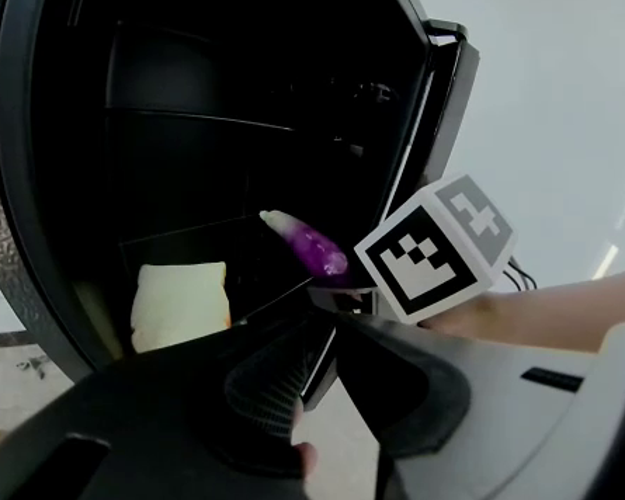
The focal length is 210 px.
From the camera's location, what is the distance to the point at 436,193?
10.4cm

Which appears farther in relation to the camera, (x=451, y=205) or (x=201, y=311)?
(x=201, y=311)

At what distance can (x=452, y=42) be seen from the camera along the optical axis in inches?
6.15

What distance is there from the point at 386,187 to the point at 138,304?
13.19 inches

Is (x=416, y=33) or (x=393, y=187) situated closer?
(x=416, y=33)

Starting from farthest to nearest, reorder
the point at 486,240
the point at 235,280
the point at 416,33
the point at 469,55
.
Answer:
the point at 235,280 > the point at 469,55 > the point at 416,33 > the point at 486,240

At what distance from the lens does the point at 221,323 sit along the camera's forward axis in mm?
204

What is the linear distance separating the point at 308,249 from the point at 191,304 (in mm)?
146

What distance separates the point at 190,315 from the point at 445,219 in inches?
9.15

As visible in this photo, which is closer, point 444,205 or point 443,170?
point 444,205

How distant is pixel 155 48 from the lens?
0.18 m

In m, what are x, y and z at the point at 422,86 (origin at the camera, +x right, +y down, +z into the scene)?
(0.141, -0.203, 0.200)

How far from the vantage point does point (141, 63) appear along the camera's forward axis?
7.30 inches

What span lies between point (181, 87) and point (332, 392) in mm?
886

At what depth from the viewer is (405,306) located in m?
0.13

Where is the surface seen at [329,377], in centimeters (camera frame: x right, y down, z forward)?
(4.3, 34.4, 54.4)

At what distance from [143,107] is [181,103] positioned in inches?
2.51

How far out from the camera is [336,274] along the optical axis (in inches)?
9.59

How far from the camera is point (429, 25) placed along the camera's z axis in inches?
5.56

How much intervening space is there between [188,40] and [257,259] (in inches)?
18.73

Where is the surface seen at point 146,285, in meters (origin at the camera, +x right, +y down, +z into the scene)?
(-0.188, 0.048, 0.211)

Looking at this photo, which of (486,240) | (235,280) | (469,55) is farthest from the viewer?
(235,280)

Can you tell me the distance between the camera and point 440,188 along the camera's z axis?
107 millimetres
